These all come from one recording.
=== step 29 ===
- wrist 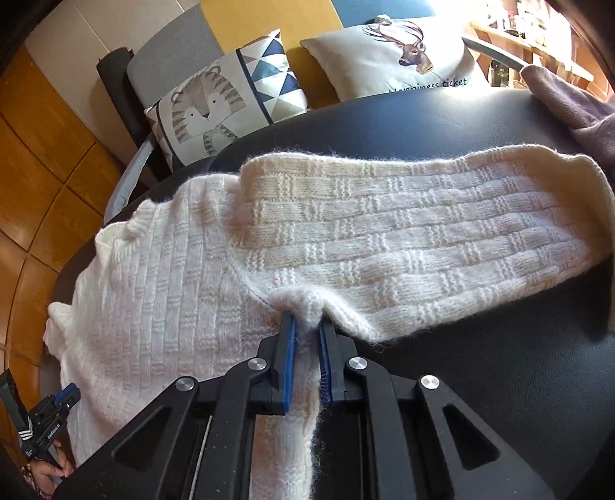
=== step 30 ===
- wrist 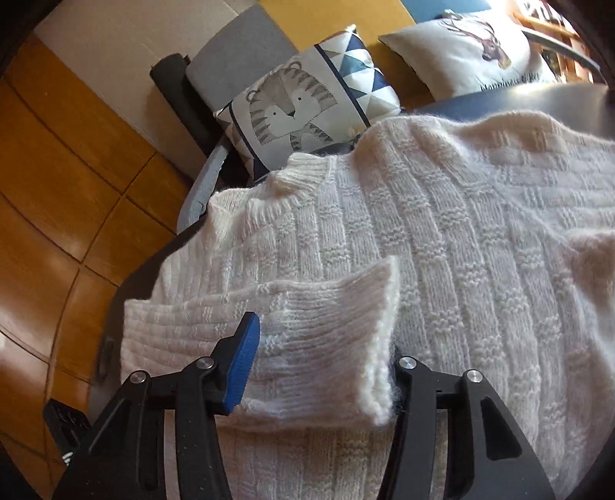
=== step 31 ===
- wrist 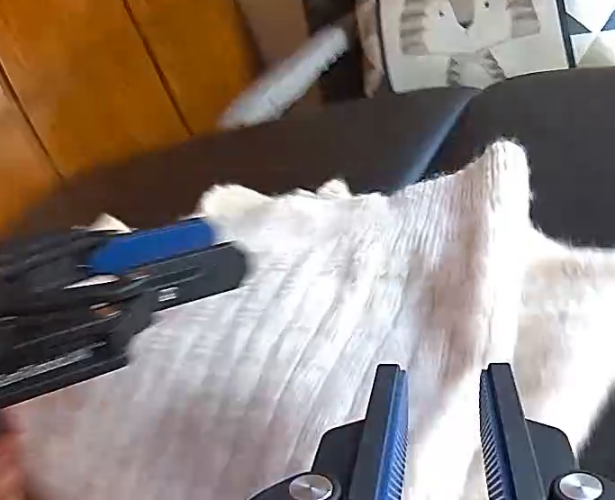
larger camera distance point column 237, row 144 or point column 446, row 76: point column 446, row 76
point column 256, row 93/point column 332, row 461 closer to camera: point column 332, row 461
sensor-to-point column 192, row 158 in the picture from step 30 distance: 115.7 centimetres
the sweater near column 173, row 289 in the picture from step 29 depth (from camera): 19.5 centimetres
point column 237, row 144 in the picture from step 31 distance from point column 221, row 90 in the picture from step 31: 90.6 centimetres
